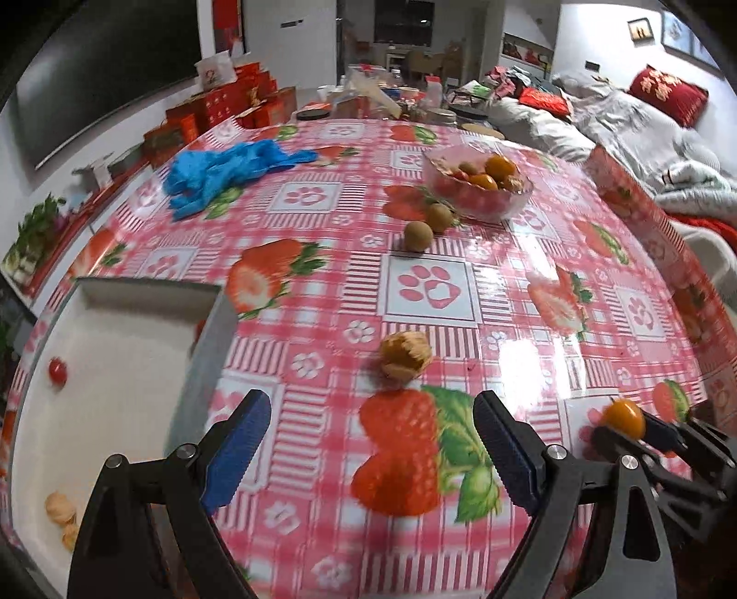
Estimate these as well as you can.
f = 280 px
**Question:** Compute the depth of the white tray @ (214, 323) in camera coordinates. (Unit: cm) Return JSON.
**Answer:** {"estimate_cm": 15.4}

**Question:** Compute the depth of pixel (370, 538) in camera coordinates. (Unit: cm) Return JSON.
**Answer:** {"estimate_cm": 11.3}

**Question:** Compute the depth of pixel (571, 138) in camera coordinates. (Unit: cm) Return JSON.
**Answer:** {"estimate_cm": 101.4}

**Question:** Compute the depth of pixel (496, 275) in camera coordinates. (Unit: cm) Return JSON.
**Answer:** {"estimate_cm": 22.4}

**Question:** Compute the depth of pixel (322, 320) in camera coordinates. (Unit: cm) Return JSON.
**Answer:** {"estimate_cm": 19.3}

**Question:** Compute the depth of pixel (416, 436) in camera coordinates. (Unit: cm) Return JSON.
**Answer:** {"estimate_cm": 14.8}

